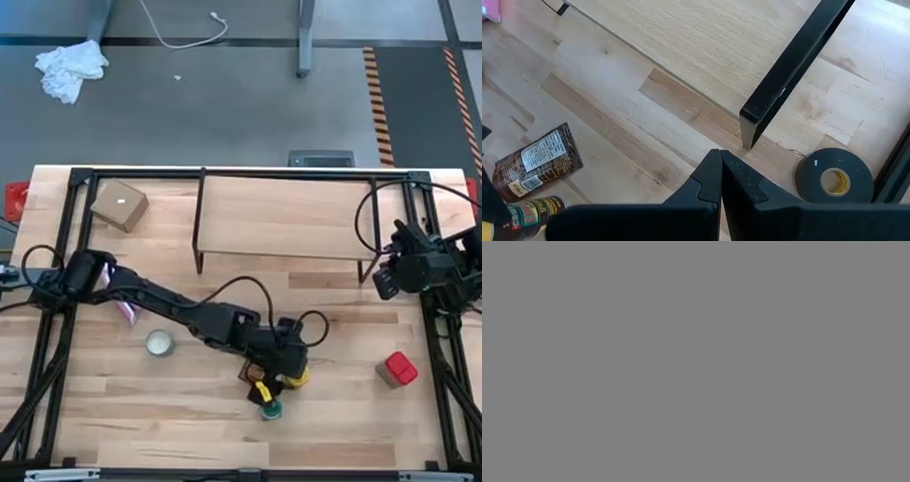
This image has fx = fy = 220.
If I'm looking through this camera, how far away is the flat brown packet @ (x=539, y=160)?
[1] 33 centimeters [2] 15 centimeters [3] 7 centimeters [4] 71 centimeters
1
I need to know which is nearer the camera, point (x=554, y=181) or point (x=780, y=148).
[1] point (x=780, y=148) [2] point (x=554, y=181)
1
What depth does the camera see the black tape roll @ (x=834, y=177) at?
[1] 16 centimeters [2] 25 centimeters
2
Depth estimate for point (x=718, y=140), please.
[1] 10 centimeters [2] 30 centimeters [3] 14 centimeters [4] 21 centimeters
2
